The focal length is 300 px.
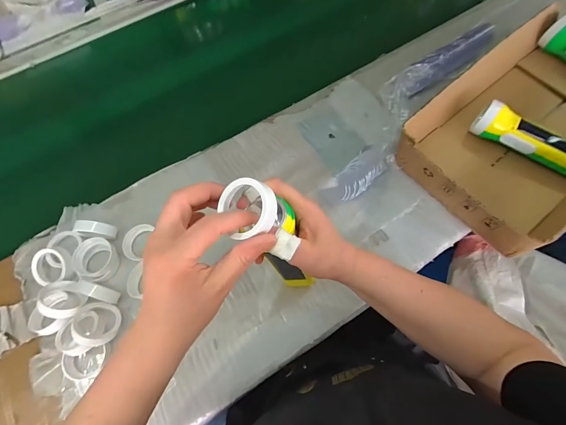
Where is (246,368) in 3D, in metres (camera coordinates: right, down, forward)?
(-0.046, 0.193, 0.368)

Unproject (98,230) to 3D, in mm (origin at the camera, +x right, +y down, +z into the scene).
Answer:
(-256, 25, 411)

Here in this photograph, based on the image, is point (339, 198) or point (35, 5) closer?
point (339, 198)

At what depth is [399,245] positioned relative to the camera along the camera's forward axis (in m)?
0.416

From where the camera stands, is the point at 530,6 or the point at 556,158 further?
the point at 530,6

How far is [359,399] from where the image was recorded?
0.230m

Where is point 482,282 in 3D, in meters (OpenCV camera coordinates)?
(0.394, 0.137, 0.586)

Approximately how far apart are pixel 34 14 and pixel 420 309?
94.9 cm

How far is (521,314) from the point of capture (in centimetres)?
54.5

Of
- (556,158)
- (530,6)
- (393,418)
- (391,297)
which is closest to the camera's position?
(393,418)

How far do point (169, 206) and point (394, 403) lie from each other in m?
0.234

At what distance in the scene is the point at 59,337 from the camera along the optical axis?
37.2 cm

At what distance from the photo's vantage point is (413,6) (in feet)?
2.214

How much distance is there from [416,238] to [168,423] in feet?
1.289

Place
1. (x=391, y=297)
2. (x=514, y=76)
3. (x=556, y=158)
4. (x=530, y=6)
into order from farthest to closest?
(x=530, y=6), (x=514, y=76), (x=556, y=158), (x=391, y=297)

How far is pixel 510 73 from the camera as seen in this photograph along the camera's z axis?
52.6 centimetres

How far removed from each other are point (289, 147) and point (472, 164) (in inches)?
11.53

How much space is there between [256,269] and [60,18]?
71.6 centimetres

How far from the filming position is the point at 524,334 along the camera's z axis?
29.4 centimetres

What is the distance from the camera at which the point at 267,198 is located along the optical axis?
0.240 m

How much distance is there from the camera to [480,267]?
0.602 meters

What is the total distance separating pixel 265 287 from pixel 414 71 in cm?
42.0
